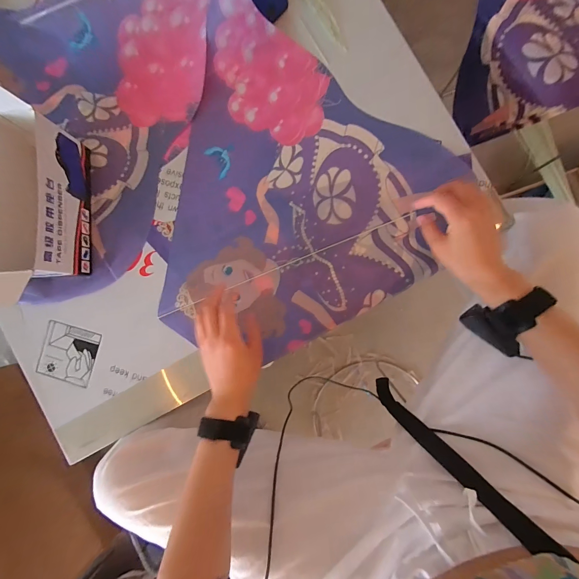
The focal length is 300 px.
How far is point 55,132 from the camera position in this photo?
16.10 inches

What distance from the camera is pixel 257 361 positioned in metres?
0.376

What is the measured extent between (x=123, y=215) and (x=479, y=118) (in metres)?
0.673

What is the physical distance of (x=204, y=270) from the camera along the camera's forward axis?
0.462m

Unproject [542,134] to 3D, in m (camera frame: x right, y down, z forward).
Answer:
(0.680, -0.416, 0.796)

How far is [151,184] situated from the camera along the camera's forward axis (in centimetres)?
47.6

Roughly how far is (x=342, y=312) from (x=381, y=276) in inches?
3.14

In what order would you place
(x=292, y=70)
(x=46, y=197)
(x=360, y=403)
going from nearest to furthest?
(x=46, y=197)
(x=292, y=70)
(x=360, y=403)

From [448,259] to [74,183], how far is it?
53.6cm

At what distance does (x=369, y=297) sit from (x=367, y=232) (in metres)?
0.098

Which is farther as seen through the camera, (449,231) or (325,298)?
(325,298)

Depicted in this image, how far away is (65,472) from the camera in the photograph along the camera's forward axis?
0.756 meters

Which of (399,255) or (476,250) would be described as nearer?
(476,250)

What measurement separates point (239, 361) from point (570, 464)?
399mm

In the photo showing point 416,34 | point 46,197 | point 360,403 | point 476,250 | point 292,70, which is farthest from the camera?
point 416,34

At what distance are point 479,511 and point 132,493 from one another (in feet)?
1.370

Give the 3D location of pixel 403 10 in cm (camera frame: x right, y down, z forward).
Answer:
(37.5, -91.9, 97.4)

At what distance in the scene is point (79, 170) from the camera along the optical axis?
45.4cm

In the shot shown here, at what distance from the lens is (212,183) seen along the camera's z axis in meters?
0.467

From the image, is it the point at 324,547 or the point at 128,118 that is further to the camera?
the point at 128,118

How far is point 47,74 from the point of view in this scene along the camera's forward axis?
485 millimetres

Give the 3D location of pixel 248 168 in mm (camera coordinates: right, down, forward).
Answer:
(-64, -191, 466)

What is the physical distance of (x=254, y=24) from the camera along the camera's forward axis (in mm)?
438
